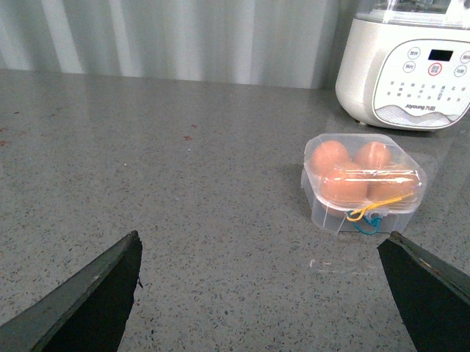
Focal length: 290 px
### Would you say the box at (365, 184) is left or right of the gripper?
right

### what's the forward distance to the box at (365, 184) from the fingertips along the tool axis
approx. 14.4 centimeters

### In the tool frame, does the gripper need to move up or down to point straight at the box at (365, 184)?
down

